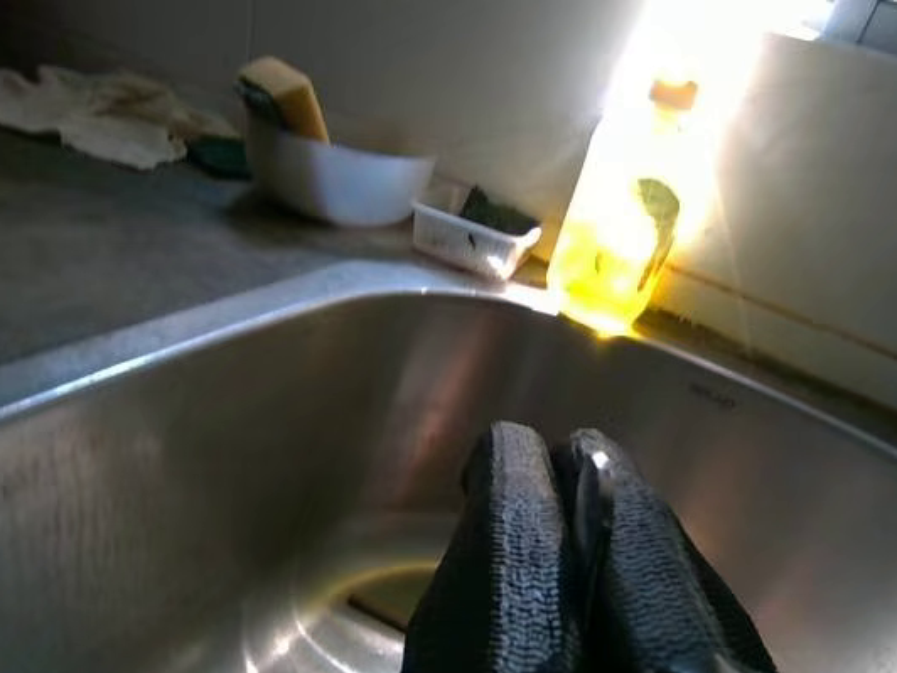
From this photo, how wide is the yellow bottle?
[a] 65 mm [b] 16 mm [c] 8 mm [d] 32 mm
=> [a]
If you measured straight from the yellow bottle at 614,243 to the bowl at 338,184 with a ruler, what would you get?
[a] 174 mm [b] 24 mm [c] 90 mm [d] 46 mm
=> [a]
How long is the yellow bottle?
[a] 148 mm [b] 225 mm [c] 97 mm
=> [a]
